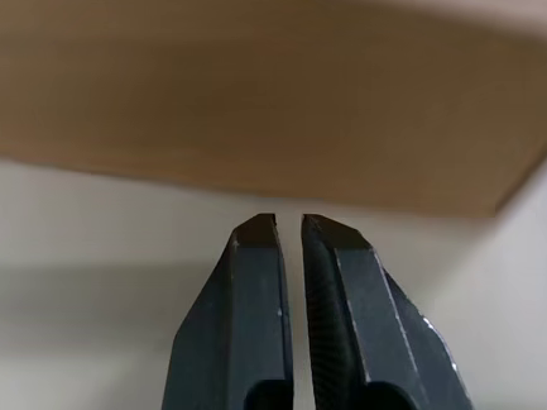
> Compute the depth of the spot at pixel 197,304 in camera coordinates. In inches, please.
2.7
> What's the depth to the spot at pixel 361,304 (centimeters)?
6.7
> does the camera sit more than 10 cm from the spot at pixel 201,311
no
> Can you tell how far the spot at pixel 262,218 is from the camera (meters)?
0.090
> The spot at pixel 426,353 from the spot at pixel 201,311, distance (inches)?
1.2
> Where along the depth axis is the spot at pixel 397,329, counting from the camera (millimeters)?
65
